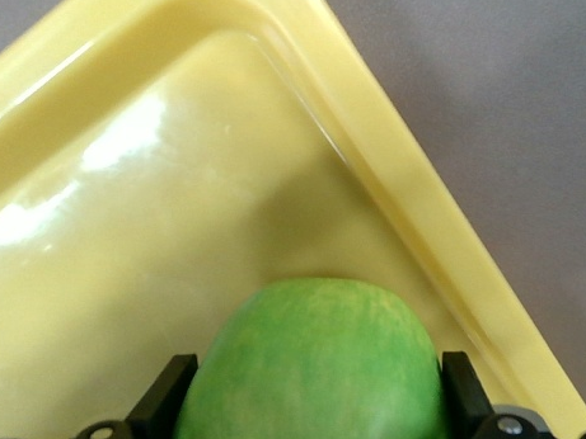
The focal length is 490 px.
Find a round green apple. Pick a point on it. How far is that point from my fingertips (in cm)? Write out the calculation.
Where the fingertips would meet: at (320, 368), depth ≈ 16.4 cm
Round green apple: at (314, 396), depth ≈ 11.3 cm
Ahead = object depth − fingertip depth = 11.3 − 16.4 = -5.1 cm
Right of the fingertips ≈ 0.2 cm
Down from the fingertips ≈ -1.2 cm
Distance = √(ahead² + right² + down²) = √((-5.1)² + 0.2² + (-1.2)²) = 5.2 cm
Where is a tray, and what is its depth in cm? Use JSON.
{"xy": [187, 142], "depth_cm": 16.0}
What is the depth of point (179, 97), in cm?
15.4
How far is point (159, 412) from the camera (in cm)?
12.2
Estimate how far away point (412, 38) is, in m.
0.154
